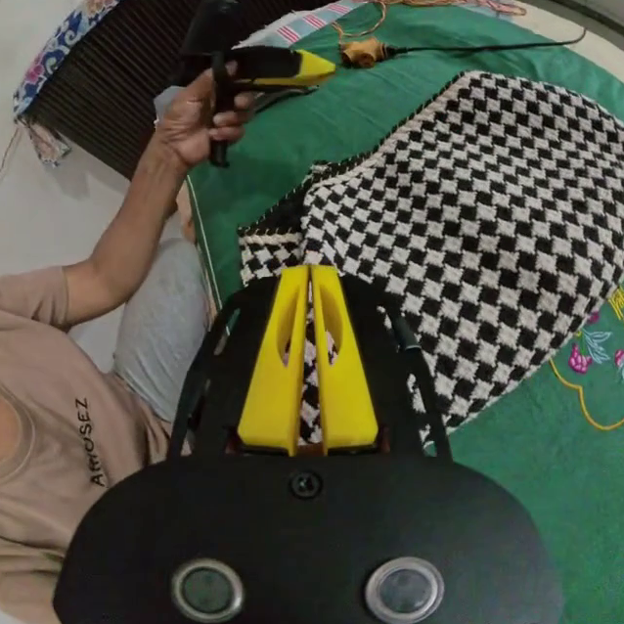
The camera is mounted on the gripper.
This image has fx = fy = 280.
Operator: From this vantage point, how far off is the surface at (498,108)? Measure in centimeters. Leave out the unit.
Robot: 24.1
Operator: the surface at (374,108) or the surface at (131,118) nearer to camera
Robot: surface at (374,108)
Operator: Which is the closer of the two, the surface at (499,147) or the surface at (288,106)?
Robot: surface at (499,147)
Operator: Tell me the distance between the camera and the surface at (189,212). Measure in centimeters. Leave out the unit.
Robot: 57.2
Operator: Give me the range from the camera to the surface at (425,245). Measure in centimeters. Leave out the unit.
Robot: 27.9
